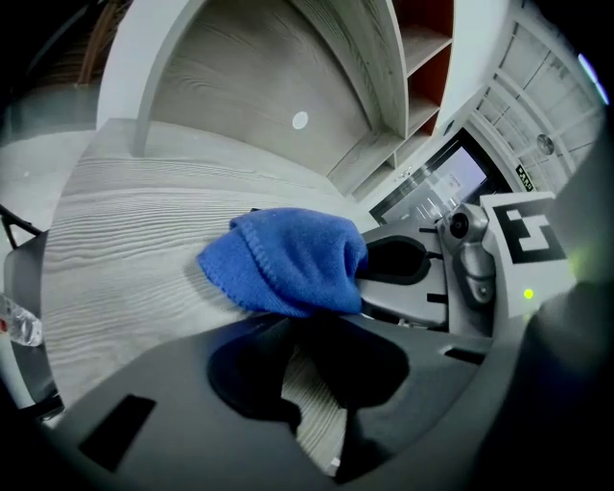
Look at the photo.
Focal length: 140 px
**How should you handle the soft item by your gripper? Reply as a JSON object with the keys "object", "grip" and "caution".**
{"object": "blue cloth", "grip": "pinch a fold or an edge of the fabric between the fingers", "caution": "lift it gently so that it doesn't slip out or snag on the gripper"}

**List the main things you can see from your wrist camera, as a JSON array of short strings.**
["blue cloth", "light wood-grain table", "grey gripper parts", "black-and-white square marker", "shelving unit", "clear plastic bottle", "dark chair", "green exit sign", "ceiling lights"]

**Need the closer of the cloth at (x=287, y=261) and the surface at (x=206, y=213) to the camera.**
The cloth at (x=287, y=261).

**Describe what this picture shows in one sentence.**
A fisheye view shows a blue cloth at a grey gripper above a light wood-grain table, with shelves and a bright room in the background.

